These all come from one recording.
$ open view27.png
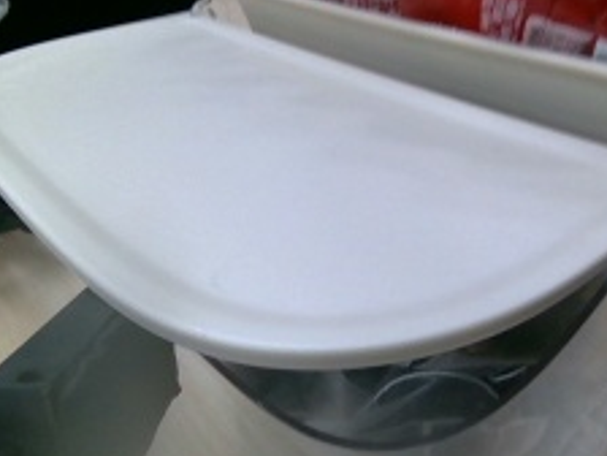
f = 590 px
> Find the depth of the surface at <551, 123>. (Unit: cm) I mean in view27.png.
12.1
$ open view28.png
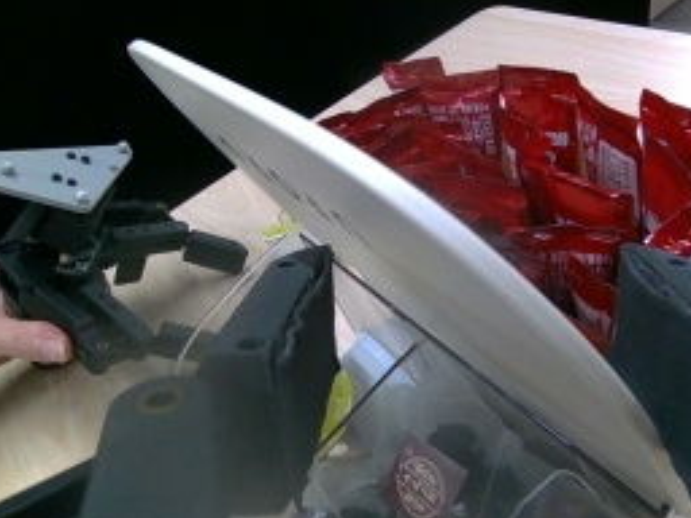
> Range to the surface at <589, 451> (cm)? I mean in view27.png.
15.6
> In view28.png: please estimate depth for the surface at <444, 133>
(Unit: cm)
17.3
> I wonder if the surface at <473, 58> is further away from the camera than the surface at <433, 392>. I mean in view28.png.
Yes
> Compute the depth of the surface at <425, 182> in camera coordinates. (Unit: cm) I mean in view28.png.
15.9
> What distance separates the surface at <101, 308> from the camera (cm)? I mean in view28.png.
34.7
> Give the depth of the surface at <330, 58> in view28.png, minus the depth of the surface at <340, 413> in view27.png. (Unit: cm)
83.5
